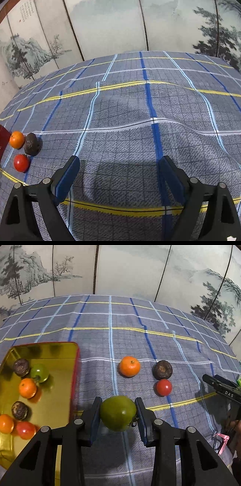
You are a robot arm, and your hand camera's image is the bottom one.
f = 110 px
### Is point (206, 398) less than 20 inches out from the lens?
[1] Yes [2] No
[1] Yes

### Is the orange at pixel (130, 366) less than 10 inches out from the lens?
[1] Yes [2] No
[1] Yes

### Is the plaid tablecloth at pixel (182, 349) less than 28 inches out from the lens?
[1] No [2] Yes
[2] Yes

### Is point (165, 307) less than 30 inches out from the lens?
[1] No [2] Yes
[2] Yes

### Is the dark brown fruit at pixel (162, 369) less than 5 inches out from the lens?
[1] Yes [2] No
[2] No

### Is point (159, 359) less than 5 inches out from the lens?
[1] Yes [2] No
[2] No

